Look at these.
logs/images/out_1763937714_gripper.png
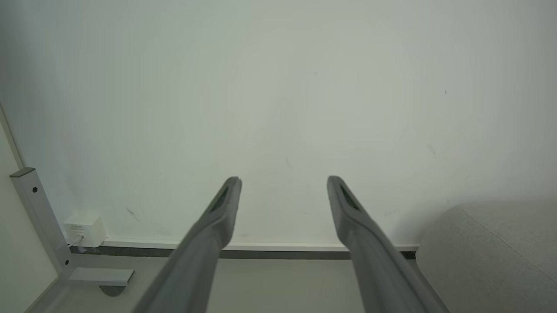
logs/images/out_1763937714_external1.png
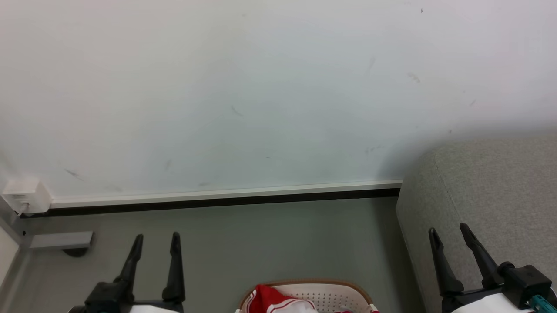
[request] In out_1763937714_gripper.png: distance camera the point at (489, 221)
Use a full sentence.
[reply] The point at (489, 221) sits 474 millimetres from the camera.
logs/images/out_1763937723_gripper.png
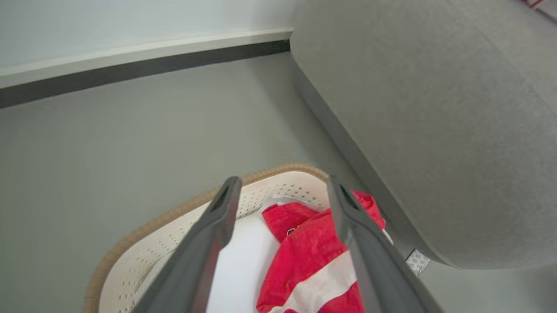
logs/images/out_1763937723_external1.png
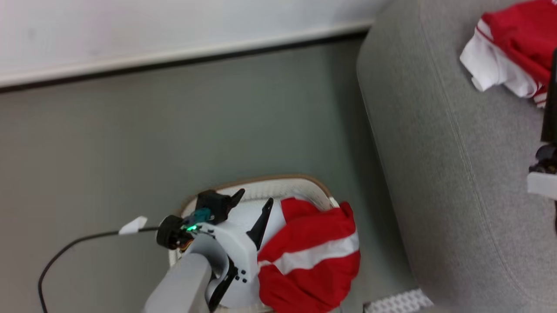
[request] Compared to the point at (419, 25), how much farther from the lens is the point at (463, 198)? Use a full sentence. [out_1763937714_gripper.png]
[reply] With the point at (419, 25) set to zero depth, the point at (463, 198) sits at 209 millimetres.
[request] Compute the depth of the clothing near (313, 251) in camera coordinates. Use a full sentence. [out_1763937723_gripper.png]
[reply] From where the picture was taken, the clothing near (313, 251) is about 272 millimetres away.
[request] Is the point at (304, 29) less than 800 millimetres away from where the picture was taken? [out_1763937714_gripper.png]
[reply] Yes
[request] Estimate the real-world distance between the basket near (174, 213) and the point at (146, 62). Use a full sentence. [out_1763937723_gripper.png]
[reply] Measured in 3D, the distance from the basket near (174, 213) to the point at (146, 62) is 351 millimetres.
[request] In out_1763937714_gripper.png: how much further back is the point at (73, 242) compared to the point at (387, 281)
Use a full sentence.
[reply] The camera's distance to the point at (73, 242) is greater than its distance to the point at (387, 281) by 552 millimetres.
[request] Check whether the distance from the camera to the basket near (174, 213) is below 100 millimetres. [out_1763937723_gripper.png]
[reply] No
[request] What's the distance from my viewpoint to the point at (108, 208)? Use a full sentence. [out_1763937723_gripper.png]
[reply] From where the picture was taken, the point at (108, 208) is about 318 millimetres away.
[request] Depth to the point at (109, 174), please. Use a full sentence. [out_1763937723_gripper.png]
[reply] The z-distance from the camera to the point at (109, 174) is 339 millimetres.
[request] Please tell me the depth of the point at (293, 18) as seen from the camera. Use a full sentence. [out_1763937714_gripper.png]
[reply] The distance between the lens and the point at (293, 18) is 466 millimetres.
